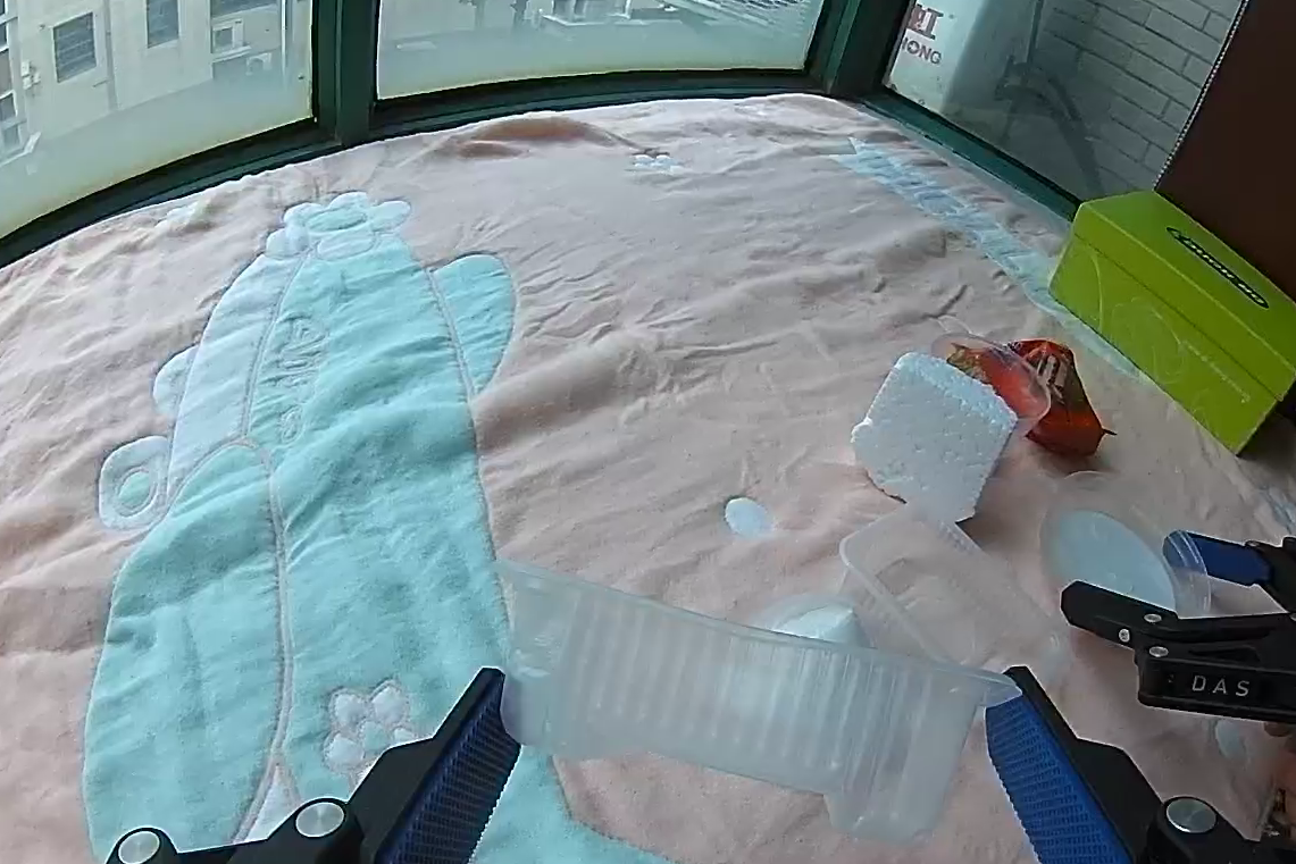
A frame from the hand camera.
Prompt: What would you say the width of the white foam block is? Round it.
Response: I'd estimate 6 centimeters.

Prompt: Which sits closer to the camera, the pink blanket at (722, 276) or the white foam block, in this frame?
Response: Closer: the white foam block

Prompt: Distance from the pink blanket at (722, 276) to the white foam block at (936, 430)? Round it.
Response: approx 19 centimeters

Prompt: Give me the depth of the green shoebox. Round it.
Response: Looks like 44 centimeters.

